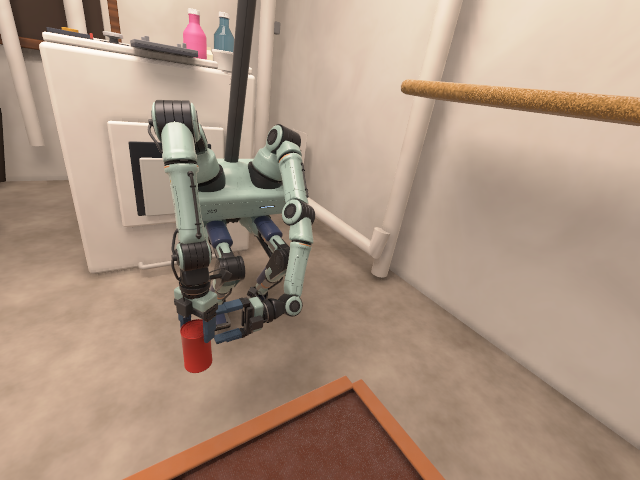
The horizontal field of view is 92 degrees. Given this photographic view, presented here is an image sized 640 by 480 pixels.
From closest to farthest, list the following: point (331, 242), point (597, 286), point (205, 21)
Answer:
point (597, 286) → point (331, 242) → point (205, 21)

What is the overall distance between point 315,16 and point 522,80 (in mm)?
1602

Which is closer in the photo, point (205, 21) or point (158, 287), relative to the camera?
point (158, 287)

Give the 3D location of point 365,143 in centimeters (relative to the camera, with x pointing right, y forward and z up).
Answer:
(28.3, 191.8, 59.9)

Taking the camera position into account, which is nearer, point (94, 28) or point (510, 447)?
point (510, 447)

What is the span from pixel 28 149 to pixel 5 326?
1814 mm

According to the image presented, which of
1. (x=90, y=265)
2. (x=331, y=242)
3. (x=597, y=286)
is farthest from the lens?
(x=331, y=242)

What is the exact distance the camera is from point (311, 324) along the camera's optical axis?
4.444 ft

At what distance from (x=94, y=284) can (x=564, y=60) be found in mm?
2052

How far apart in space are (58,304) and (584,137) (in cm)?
205.5

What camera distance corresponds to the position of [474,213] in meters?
1.393

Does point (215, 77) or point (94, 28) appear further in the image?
point (94, 28)

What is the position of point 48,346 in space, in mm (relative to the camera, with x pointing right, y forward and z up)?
(-942, 1072, -369)

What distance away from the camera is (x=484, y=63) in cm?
127.2

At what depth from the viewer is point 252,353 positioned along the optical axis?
1167 millimetres

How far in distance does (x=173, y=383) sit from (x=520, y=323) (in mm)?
1352

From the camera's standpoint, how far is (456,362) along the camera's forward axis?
1.270 metres

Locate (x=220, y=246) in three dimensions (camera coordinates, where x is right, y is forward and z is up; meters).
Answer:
(-0.341, 1.058, -0.022)

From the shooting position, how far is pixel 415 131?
4.631ft

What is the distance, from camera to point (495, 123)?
1268 mm

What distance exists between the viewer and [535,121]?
3.772 feet

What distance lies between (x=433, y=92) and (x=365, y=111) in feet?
3.035

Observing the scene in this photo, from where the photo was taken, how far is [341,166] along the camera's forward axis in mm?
2147
